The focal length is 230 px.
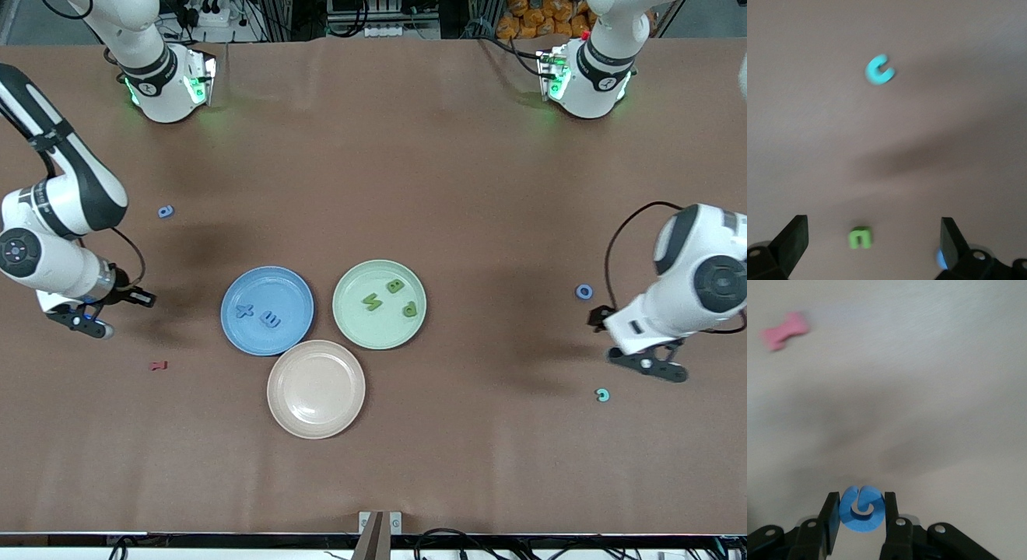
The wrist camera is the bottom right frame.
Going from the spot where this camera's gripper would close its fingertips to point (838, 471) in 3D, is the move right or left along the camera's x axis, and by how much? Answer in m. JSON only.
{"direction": "left", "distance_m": 0.024}

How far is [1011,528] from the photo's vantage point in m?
0.219

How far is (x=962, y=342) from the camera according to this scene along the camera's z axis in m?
0.176

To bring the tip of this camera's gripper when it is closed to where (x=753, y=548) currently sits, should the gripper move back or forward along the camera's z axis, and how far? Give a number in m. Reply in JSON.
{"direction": "back", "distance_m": 0.070}

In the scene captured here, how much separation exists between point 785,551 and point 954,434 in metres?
0.148

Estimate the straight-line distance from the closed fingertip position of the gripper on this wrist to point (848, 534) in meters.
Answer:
0.071

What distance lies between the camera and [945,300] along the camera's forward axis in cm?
16.9

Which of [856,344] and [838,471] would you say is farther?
[838,471]

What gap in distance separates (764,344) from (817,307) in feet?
0.162

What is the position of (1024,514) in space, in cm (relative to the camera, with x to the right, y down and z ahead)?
(12.9, 8.9, 21.6)

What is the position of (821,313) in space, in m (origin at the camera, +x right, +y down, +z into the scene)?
(-0.048, -0.079, 0.165)

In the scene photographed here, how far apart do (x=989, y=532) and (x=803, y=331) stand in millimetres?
244

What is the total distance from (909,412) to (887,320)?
0.073 meters

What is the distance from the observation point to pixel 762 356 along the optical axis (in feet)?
0.556

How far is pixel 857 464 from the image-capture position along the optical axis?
19.5 cm

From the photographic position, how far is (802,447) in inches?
7.42

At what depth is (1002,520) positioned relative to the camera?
0.710ft

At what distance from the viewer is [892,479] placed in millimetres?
200

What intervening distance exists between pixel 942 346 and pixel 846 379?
79 mm

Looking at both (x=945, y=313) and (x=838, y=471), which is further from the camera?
(x=838, y=471)

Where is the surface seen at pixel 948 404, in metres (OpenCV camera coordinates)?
(0.050, -0.012, 0.187)

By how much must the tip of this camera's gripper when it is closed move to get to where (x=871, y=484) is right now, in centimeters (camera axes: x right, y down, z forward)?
(0.5, -0.3, 3.8)

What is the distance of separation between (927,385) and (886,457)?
69 millimetres

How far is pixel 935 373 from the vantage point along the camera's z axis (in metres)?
0.181
